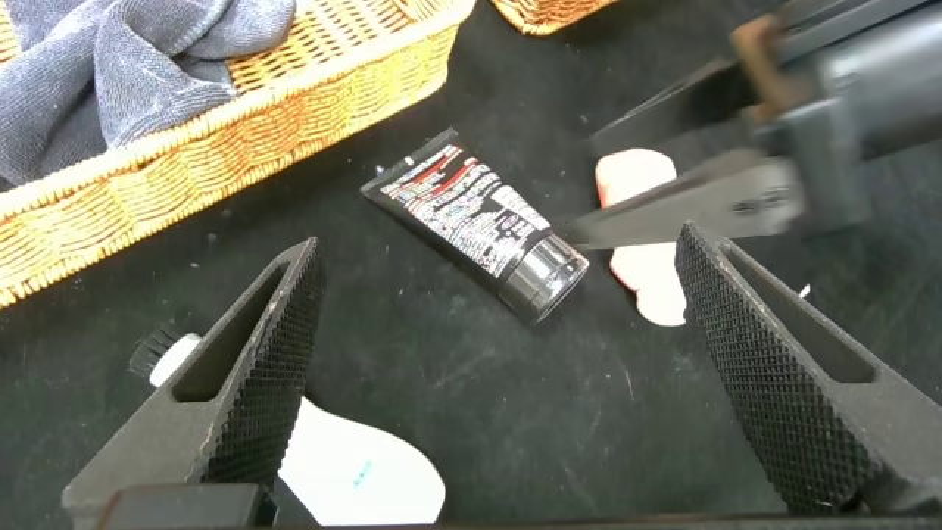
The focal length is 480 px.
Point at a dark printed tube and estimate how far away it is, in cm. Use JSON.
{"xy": [439, 192], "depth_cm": 27.4}
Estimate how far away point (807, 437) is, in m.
0.079
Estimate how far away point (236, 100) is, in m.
0.209
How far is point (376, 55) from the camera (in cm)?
24.1
